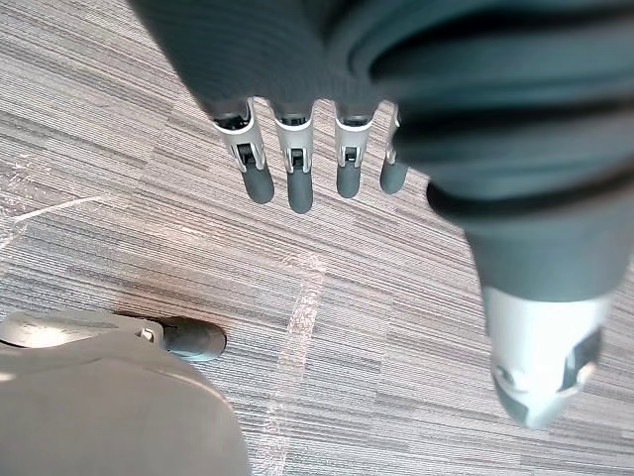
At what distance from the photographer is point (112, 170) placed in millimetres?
499

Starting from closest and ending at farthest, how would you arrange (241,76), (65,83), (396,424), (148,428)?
(241,76), (148,428), (65,83), (396,424)

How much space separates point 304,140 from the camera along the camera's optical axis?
0.454ft

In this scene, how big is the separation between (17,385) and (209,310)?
425 mm

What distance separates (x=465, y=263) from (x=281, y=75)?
75.5cm

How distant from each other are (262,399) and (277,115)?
0.552 metres

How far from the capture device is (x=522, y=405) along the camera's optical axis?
0.263ft

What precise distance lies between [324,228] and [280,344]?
9.59 inches

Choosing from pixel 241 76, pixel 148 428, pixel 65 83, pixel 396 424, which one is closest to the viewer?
pixel 241 76

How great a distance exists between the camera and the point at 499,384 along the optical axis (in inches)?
3.16

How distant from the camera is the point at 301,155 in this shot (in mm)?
151

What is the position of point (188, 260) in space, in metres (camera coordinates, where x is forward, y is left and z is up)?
(0.524, 0.241, -0.024)

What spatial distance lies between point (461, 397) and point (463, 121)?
0.784 metres

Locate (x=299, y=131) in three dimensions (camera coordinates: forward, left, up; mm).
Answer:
(130, 11, 50)

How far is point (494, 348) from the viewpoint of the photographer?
7.5 centimetres

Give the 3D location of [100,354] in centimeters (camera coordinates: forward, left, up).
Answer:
(15.5, 11.7, -5.6)

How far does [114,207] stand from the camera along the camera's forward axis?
0.495m

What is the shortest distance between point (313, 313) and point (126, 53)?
580 mm

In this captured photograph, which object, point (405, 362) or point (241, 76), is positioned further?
point (405, 362)

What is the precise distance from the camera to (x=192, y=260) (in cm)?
52.6

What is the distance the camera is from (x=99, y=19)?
1.696 feet

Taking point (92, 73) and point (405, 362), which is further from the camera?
point (405, 362)

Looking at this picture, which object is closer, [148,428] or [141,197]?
[148,428]
